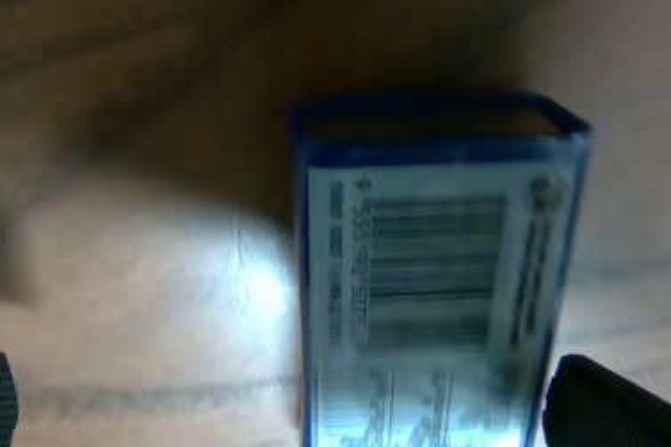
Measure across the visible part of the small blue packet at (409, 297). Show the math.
Actual size ~ 3.5 cm
Edges: (303, 301), (561, 293)
Size in pixels = sqrt((561 - 303)**2 + (301 - 293)**2) = 258 px
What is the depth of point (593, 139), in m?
0.094
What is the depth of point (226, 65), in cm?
8.9
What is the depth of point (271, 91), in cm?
9.1
